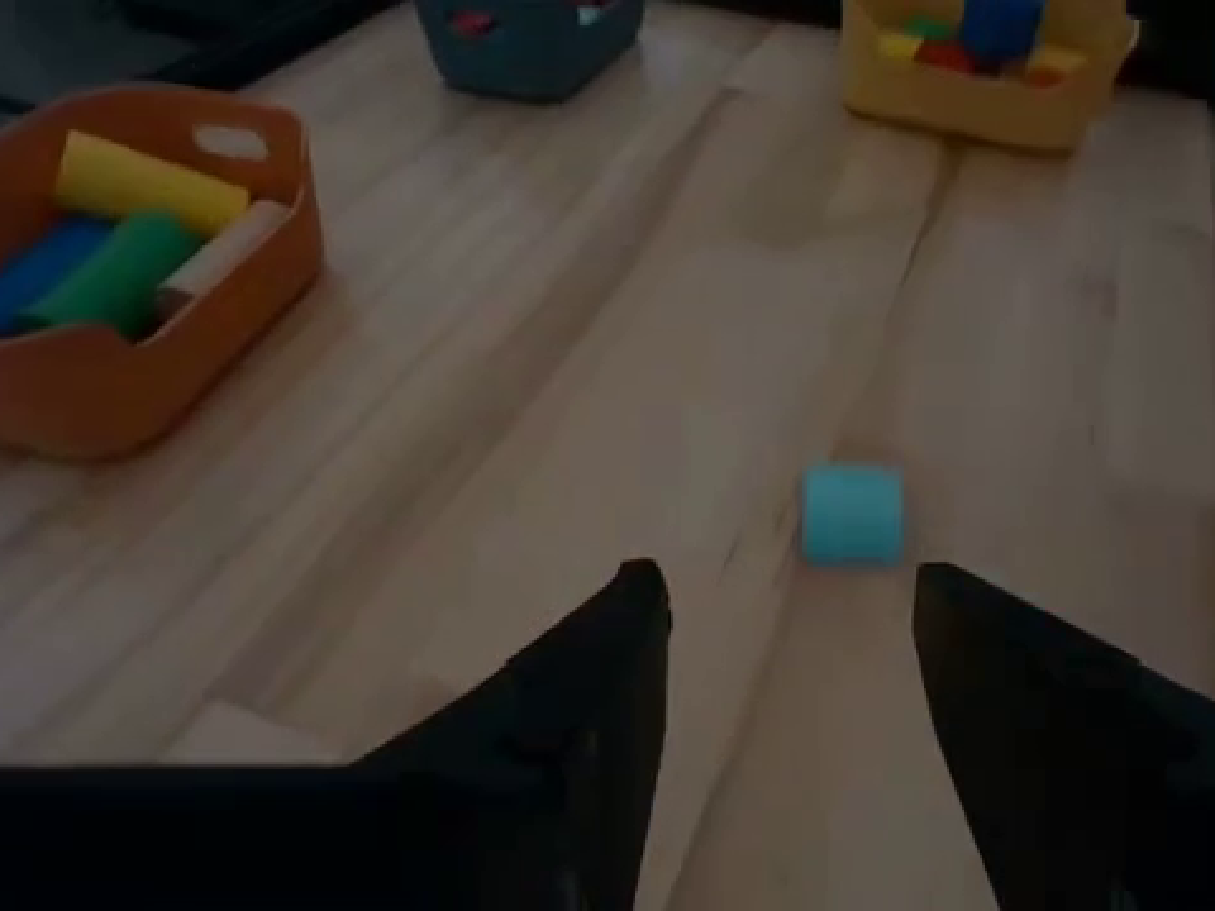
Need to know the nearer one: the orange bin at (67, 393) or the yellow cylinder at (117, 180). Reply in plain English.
Weighing the orange bin at (67, 393) against the yellow cylinder at (117, 180) for camera distance, the nearer is the orange bin.
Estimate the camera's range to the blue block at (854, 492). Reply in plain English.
By my estimate, the blue block at (854, 492) is 25.5 cm from the camera.
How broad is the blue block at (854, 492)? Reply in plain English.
To fit around the blue block at (854, 492), the fingers should spread 3.0 cm.
